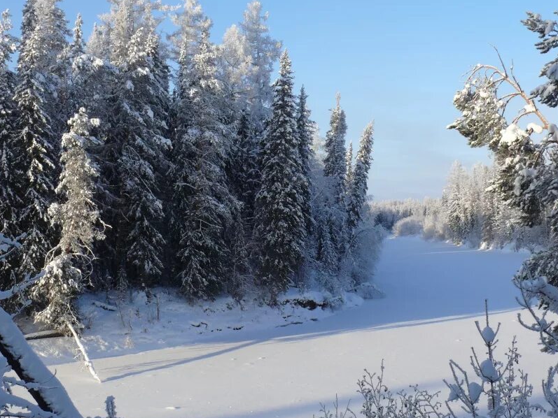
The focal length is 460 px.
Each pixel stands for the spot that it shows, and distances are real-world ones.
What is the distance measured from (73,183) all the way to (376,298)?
23.9 meters

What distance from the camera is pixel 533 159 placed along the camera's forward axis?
20.9 feet

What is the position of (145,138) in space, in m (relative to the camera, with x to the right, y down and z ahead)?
(-6.01, -3.21, 20.59)

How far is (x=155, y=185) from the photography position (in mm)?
21406

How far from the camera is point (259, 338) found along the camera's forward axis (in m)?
22.0

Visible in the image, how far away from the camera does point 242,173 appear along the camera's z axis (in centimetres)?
2675

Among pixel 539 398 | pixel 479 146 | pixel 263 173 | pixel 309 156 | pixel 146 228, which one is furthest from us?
pixel 309 156

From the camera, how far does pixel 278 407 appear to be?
13659mm

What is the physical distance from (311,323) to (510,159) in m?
20.0

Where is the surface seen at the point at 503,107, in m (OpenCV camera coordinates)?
(3.14, -1.42, 6.32)

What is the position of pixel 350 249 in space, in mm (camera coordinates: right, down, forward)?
(5362, 3069, 34146)

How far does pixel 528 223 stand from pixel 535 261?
2.51ft

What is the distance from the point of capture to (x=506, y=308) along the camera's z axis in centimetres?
2958

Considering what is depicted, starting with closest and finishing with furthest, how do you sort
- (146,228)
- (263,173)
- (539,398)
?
1. (539,398)
2. (146,228)
3. (263,173)

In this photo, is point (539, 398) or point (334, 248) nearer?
point (539, 398)

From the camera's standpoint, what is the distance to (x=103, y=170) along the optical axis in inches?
852

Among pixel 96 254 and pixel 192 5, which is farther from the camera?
pixel 192 5

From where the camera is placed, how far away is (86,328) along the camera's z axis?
19574 millimetres

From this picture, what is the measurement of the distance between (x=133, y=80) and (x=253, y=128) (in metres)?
8.73

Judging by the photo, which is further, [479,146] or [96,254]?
[96,254]

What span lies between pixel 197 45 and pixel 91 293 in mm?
16480

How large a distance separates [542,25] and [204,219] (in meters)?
17.8

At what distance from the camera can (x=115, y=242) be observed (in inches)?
857
